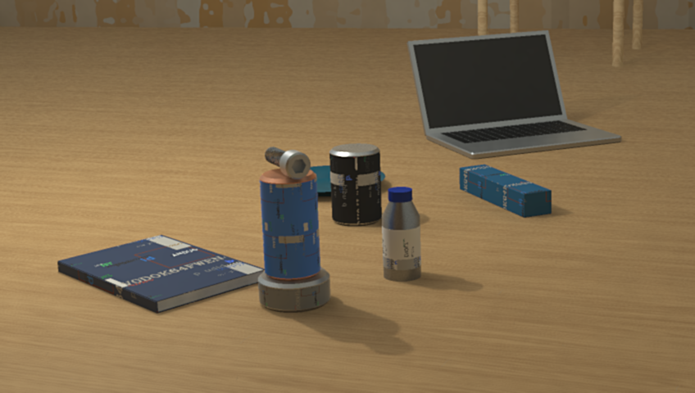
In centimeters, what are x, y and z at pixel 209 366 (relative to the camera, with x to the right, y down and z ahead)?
(-14.2, 17.5, 117.7)

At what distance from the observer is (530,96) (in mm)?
2344

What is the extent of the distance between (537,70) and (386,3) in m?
2.018

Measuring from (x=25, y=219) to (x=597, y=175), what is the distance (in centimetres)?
93.2

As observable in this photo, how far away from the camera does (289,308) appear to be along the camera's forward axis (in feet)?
4.324

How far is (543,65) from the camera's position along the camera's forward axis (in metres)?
2.369

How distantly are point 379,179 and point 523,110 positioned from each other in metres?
0.747

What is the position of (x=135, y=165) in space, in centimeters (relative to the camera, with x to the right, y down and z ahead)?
(-39.4, -5.7, 212.8)

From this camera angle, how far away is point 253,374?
1.152 metres

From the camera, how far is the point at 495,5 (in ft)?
13.645

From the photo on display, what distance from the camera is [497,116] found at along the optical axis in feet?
7.587

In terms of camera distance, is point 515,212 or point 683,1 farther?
point 683,1

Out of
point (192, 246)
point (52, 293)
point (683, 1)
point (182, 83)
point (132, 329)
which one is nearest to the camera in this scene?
point (132, 329)

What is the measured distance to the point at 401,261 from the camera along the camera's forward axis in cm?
141.1

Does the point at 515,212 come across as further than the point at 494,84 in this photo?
No

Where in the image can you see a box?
[506,191]

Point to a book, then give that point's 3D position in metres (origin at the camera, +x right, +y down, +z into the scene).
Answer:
(160, 273), at (-0.235, 0.096, 1.439)

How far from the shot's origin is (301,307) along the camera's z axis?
1319 millimetres

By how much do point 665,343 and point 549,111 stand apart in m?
1.206
